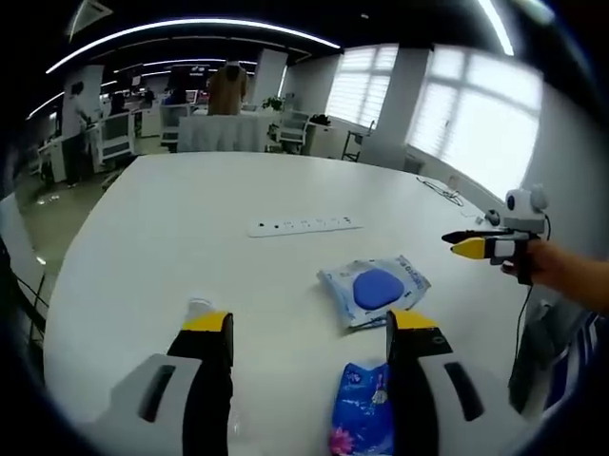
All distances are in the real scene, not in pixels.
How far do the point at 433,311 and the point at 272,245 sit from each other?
34.8cm

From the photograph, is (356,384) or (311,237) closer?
(356,384)

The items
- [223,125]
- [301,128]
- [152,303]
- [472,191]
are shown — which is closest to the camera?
[152,303]

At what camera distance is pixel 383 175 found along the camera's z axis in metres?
1.08

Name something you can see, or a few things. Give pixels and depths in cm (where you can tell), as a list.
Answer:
- thin cable [440,190]
- white table [190,218]: 38.2 cm
- blue flowered packet [360,408]
- white power strip [304,226]: 46.0 cm
- clear packet [377,291]

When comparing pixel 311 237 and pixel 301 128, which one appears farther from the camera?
pixel 301 128

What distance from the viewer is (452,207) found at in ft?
3.25

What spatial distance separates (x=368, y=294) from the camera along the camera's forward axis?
31.1 cm

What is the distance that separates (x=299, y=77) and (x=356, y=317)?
6.53 metres

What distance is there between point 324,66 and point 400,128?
3.06m

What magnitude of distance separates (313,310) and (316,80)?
216.06 inches

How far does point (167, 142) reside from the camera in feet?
6.62

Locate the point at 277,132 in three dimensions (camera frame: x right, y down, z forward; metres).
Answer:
(-0.519, -1.487, 2.919)

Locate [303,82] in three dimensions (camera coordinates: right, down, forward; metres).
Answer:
(-0.201, -4.165, 4.720)

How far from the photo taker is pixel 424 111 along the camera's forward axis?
207.6 centimetres

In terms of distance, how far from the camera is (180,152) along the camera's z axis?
2.546 feet

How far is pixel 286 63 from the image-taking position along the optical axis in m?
4.64

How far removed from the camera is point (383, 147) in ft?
5.11
